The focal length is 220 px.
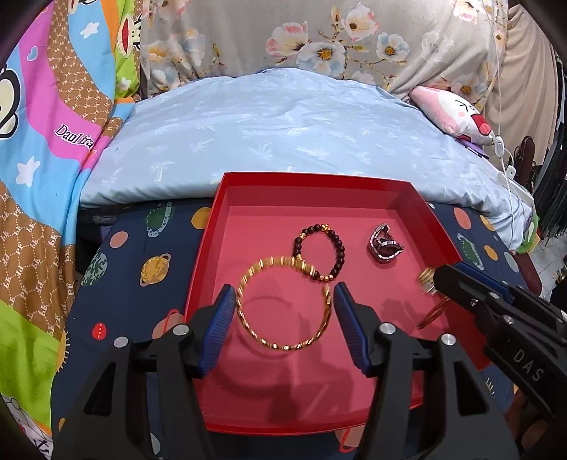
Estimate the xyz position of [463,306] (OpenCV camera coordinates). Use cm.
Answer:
(10.4, 4.4, 8.8)

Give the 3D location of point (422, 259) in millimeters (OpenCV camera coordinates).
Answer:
(167, 36, 222)

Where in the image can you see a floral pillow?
(318, 35)

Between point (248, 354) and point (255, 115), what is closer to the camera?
point (248, 354)

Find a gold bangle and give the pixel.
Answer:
[245, 318]

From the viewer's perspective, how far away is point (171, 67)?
0.687m

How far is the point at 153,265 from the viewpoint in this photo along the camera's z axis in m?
0.203

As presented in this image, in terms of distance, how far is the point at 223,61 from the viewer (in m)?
0.719

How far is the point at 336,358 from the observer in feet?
0.493

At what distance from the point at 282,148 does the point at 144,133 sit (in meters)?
0.292

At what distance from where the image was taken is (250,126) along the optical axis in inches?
14.95

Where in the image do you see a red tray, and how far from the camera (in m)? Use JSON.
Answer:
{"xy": [311, 179], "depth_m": 0.248}

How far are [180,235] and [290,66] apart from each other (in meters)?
0.927

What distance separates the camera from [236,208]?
264mm

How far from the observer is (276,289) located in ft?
0.636

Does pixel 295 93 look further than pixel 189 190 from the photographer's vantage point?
Yes

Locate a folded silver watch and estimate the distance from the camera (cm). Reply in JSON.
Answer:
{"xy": [384, 245], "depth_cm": 21.4}

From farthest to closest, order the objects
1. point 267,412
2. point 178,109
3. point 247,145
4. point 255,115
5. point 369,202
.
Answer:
point 178,109 > point 255,115 > point 247,145 > point 369,202 > point 267,412

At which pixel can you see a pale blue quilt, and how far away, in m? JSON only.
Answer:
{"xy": [283, 123], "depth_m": 0.401}

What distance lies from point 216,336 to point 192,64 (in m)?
1.067

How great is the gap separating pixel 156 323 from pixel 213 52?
39.99 inches

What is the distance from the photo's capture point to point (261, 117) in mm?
423

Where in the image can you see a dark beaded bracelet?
(299, 244)
